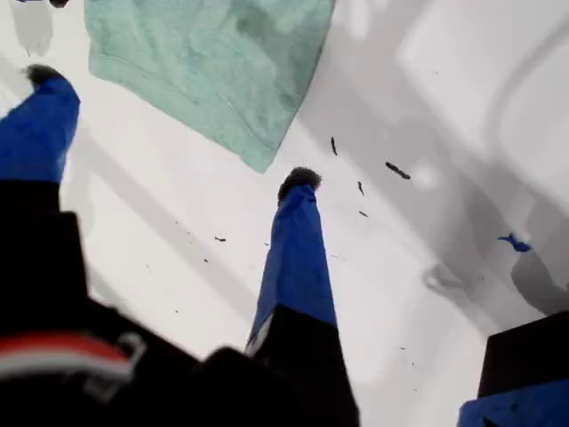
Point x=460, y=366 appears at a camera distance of 26.8 centimetres.
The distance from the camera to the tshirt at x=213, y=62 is 27.1 centimetres.
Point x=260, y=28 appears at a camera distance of 24.2 centimetres.
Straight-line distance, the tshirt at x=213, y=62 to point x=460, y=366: 24.0 centimetres.
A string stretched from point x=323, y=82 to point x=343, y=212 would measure 7.7 centimetres.
